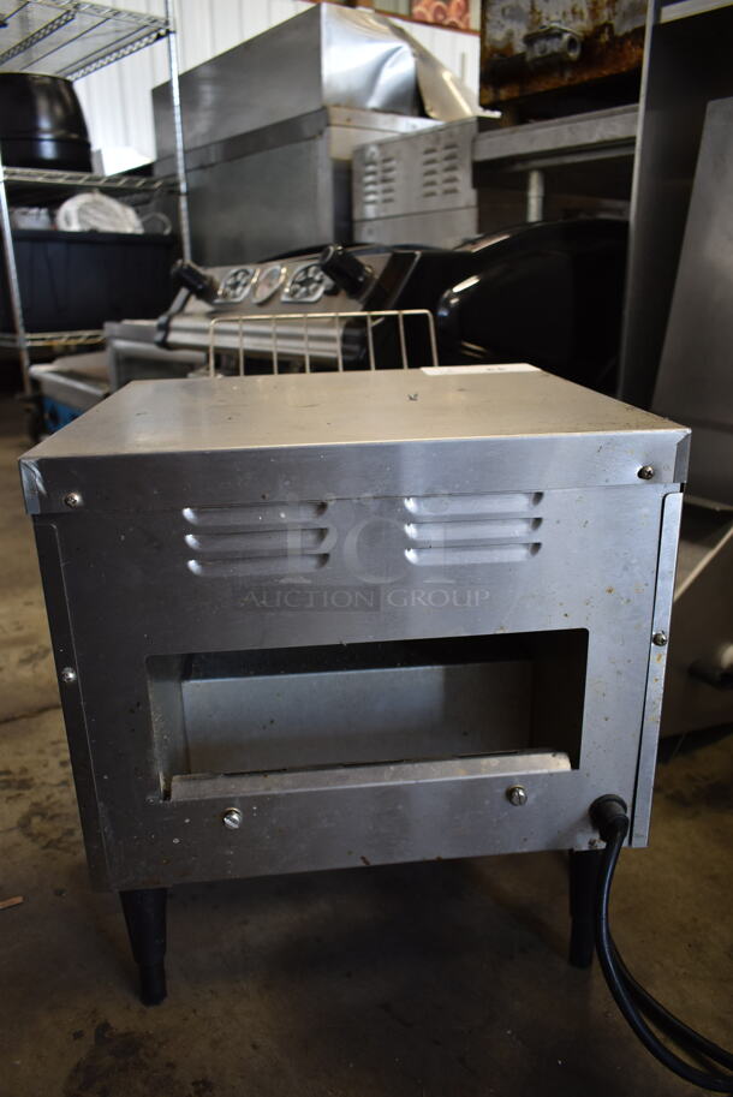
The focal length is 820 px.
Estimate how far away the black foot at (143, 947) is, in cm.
57.3
